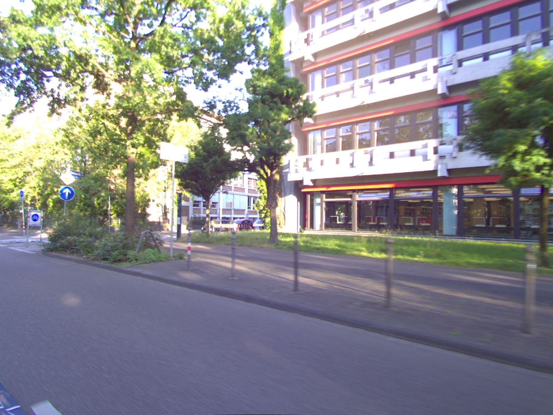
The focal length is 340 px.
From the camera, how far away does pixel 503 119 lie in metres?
10.1

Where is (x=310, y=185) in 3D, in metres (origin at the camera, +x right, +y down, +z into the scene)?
(2.32, -1.47, 23.62)

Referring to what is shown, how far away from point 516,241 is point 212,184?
15.1 metres

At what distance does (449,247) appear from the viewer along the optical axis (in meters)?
13.4

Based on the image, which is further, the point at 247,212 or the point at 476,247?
the point at 247,212

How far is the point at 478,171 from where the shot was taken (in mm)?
17935

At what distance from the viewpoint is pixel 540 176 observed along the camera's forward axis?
940 centimetres

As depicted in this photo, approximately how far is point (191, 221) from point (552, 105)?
1481 inches

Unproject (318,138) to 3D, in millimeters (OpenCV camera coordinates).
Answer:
(2928, -4772, 24667)

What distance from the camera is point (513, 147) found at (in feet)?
29.8

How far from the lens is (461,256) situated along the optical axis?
11.3m

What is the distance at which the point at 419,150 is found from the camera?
65.8 ft

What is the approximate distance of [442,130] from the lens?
19.6m

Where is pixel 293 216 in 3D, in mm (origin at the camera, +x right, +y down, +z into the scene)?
(1197, 634, 25506)

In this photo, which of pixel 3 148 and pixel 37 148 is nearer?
pixel 37 148

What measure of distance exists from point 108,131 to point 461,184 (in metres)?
17.4

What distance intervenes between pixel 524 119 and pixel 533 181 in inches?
63.8

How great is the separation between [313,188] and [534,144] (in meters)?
15.4

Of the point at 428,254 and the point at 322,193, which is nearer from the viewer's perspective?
the point at 428,254

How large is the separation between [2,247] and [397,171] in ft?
68.2

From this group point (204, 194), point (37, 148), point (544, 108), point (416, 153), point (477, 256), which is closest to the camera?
point (544, 108)

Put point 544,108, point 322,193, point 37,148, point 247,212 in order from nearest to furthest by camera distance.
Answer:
point 544,108 < point 322,193 < point 37,148 < point 247,212

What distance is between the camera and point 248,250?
13776 mm
